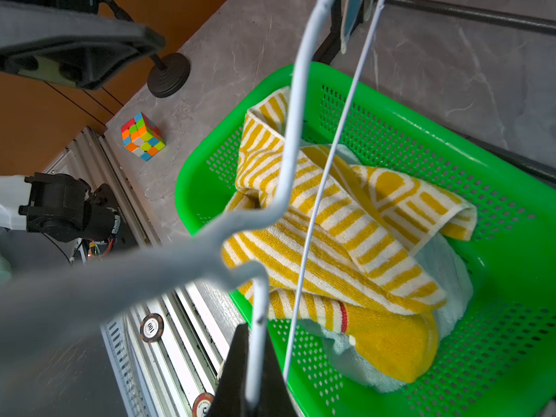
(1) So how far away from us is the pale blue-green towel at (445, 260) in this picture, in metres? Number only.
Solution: 0.281
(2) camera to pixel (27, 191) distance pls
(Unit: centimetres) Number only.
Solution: 29.7
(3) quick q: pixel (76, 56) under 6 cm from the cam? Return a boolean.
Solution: false
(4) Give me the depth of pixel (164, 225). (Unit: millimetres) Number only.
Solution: 414
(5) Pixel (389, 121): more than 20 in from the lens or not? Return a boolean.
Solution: false
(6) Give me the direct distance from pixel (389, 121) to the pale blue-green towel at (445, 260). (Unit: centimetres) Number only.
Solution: 15.5
